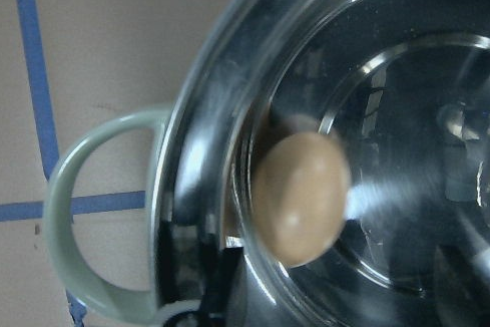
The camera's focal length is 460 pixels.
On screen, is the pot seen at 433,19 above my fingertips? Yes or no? Yes
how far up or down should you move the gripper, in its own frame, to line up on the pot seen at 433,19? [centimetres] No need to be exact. Up by 9 centimetres
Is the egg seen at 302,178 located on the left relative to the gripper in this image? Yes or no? Yes
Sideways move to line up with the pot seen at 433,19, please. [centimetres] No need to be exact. Right by 5 centimetres
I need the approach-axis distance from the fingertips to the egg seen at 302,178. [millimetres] About 34 millimetres
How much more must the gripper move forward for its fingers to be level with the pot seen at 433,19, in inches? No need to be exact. About 3 inches
